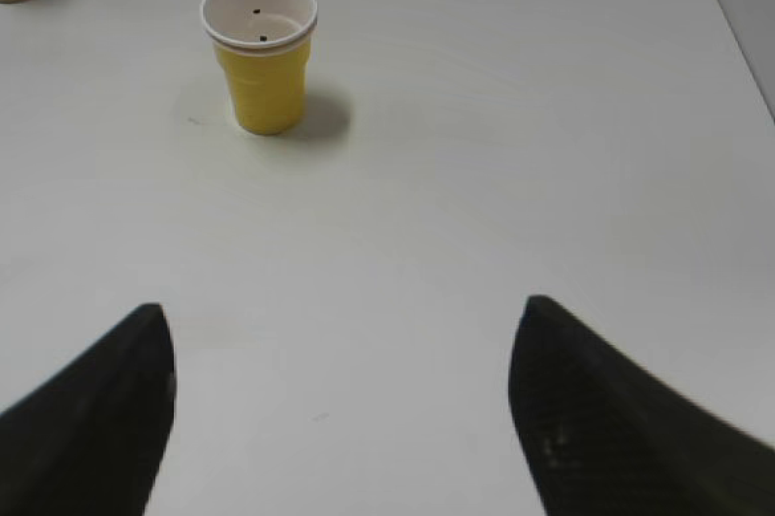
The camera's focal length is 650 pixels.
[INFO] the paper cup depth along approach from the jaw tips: 11.4 inches.
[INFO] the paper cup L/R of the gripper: Left.
